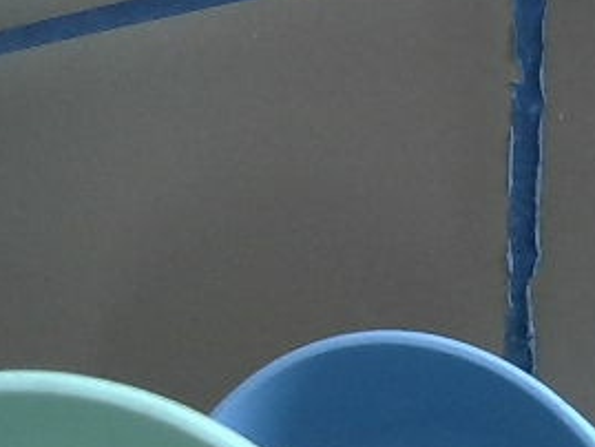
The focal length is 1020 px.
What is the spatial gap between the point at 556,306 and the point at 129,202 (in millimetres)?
161

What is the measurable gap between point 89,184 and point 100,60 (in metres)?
0.05

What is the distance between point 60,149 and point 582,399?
21.7 cm

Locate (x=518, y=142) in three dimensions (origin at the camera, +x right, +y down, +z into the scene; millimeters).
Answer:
(60, -22, 277)

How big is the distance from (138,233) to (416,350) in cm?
14.0

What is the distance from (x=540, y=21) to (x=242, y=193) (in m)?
0.11

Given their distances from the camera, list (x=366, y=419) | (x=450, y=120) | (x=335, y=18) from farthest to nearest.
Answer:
1. (x=335, y=18)
2. (x=450, y=120)
3. (x=366, y=419)

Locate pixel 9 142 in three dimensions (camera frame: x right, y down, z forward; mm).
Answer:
(-109, -30, 401)

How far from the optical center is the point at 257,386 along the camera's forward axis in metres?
0.25

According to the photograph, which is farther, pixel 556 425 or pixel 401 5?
pixel 401 5

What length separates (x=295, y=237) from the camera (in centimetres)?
31.5

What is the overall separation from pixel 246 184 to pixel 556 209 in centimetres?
10.6

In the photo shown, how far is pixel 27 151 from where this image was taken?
0.39m

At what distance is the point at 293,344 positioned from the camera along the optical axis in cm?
30.8

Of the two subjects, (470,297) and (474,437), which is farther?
(470,297)

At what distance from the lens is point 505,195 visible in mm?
276

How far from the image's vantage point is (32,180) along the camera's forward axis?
1.281ft

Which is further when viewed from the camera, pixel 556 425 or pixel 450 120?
pixel 450 120

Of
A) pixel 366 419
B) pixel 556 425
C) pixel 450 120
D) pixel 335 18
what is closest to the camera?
pixel 556 425

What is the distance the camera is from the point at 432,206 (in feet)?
0.95

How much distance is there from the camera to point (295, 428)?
26.0cm

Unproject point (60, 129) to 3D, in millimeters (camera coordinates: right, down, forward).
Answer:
(-86, -34, 386)

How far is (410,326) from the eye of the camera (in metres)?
0.29
